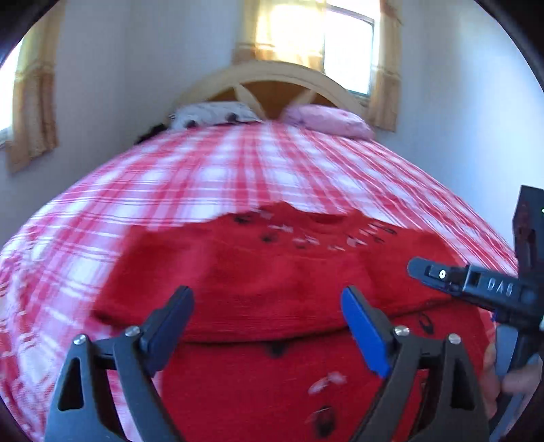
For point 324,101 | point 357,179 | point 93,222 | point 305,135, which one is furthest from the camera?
point 324,101

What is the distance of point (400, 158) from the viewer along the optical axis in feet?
3.019

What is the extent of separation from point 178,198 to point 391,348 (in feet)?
1.348

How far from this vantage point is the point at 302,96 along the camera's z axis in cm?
142.0

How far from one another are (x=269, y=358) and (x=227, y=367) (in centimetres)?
3.5

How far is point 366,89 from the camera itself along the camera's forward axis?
144.7 cm

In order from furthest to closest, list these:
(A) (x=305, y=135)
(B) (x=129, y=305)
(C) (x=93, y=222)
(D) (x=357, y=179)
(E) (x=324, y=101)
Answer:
1. (E) (x=324, y=101)
2. (A) (x=305, y=135)
3. (D) (x=357, y=179)
4. (C) (x=93, y=222)
5. (B) (x=129, y=305)

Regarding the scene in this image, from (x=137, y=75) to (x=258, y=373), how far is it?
2.189 metres

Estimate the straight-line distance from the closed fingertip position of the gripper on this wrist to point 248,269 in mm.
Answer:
79

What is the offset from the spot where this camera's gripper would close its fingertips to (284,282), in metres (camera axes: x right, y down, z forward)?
(0.017, 0.013, 0.062)

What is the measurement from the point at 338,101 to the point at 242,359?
1854 millimetres

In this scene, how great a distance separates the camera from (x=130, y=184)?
0.436 m

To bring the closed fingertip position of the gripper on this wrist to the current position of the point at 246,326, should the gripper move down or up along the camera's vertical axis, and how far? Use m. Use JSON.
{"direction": "down", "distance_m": 0.042}

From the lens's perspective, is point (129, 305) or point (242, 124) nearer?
point (129, 305)

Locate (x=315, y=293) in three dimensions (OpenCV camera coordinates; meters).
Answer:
(0.046, 0.058, 0.185)

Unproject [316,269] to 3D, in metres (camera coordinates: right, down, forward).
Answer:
(0.053, 0.039, 0.212)

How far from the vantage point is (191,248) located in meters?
0.235

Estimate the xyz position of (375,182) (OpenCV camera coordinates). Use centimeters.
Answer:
(31.5, -14.1, 52.6)

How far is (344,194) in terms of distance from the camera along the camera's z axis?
1.448ft

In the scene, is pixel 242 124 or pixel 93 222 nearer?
pixel 93 222

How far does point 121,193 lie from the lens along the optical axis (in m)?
0.395

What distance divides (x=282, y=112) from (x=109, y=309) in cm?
174.1

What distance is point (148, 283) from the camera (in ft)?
0.608

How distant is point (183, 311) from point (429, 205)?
0.630 metres

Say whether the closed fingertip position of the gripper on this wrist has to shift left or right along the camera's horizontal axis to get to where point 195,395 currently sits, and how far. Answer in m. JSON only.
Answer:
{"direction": "left", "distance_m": 0.055}

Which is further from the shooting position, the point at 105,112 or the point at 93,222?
the point at 105,112

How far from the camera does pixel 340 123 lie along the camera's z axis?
45.89 inches
